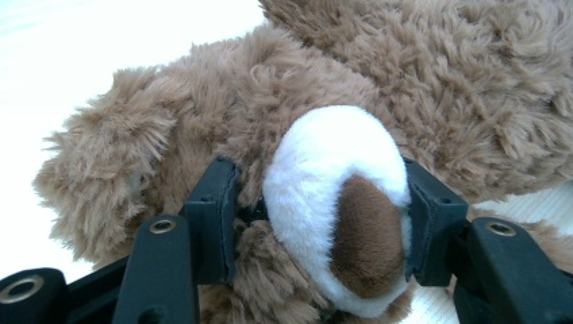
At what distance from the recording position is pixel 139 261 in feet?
0.183

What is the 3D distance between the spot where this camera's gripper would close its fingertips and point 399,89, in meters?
0.050

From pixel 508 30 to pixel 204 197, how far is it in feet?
0.442

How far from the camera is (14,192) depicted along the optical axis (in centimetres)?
17.2

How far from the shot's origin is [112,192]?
0.086 m

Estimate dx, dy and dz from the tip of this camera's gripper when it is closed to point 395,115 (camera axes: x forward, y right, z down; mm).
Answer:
(2, 32, -25)

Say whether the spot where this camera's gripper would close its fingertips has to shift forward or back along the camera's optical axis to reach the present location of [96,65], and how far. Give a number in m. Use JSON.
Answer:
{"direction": "forward", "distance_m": 0.109}

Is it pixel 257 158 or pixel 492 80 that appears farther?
pixel 492 80

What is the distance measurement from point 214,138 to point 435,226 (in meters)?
0.070

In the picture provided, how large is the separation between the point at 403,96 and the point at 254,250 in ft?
0.266

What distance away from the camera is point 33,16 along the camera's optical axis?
0.245 m

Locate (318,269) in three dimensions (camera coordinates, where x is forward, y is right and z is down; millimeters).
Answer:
(78, 9, 29)

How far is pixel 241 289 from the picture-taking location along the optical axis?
82 mm

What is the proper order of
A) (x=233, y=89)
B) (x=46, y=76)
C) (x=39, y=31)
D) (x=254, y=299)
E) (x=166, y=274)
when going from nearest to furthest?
1. (x=166, y=274)
2. (x=254, y=299)
3. (x=233, y=89)
4. (x=46, y=76)
5. (x=39, y=31)

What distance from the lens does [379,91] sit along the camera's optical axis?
11.9 centimetres

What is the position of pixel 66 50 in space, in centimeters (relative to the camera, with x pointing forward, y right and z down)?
(22.8, -17.2, -8.7)

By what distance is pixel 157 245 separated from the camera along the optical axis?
60mm

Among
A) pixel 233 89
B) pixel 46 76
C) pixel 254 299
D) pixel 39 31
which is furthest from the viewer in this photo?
pixel 39 31

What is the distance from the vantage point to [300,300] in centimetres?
7.9

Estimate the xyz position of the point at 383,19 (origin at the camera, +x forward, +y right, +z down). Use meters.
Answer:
(0.127, 0.043, -0.062)

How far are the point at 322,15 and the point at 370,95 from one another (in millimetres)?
52

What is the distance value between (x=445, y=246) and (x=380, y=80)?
0.073 m

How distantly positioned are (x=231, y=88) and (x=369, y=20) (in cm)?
7.2

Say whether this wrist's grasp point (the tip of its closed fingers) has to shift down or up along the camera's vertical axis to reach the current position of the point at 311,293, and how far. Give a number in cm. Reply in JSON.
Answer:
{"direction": "down", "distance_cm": 2.9}

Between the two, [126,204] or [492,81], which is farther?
[492,81]

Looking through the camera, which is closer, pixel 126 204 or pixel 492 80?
pixel 126 204

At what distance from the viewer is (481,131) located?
0.118 metres
